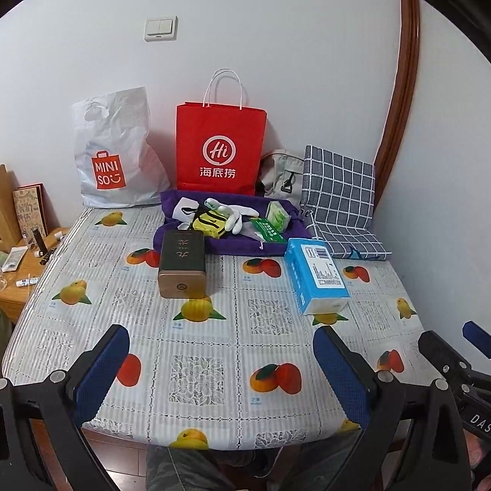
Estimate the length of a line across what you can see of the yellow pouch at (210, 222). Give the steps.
True size ~ 6.8 cm
Edges: (197, 217), (224, 229)
Size in the image = sqrt((224 - 197)**2 + (229 - 217)**2) = 30 px
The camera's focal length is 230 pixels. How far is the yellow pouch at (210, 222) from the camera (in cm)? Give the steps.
Distance from the camera = focal length * true size / size in the image = 230 * 6.8 / 30 = 52.1 cm
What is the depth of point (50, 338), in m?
0.31
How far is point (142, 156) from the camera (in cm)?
49.0
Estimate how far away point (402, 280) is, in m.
0.62
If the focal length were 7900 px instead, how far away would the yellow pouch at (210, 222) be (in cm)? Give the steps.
Distance from the camera = focal length * true size / size in the image = 7900 * 6.8 / 30 = 1790.7 cm
